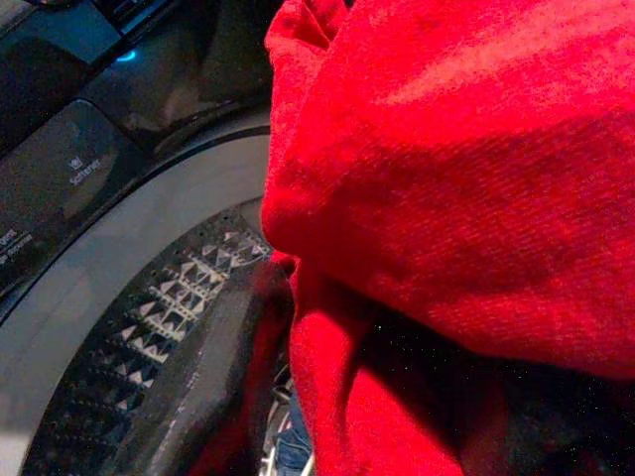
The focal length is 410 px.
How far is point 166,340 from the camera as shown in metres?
0.466

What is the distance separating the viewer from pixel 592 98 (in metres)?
0.046

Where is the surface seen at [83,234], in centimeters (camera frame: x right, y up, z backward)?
(-23.3, 0.6, -39.7)

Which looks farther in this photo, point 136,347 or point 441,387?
point 136,347

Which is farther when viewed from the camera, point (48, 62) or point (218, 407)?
point (48, 62)

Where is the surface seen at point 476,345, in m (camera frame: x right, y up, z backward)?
(0.022, -0.015, -0.057)

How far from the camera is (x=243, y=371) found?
0.214 feet

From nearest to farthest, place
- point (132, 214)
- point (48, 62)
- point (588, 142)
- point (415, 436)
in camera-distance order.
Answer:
1. point (588, 142)
2. point (415, 436)
3. point (48, 62)
4. point (132, 214)

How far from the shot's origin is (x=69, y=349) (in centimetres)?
44.7

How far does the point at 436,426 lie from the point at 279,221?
47 millimetres

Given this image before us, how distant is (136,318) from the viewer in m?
0.474

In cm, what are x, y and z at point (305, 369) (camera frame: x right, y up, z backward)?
(-0.3, -2.4, -7.5)

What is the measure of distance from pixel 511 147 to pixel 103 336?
1.684 feet

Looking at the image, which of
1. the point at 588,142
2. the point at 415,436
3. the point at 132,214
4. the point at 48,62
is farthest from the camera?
the point at 132,214

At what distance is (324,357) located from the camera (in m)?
0.073

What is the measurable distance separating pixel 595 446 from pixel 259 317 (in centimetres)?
5.3

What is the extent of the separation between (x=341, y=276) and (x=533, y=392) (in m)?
0.035

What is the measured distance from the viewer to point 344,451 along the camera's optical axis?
0.222 feet

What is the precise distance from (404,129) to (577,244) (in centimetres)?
2.6

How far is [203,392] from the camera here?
0.198 ft

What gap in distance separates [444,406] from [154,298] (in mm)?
464

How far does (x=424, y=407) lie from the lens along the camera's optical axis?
7.5 centimetres
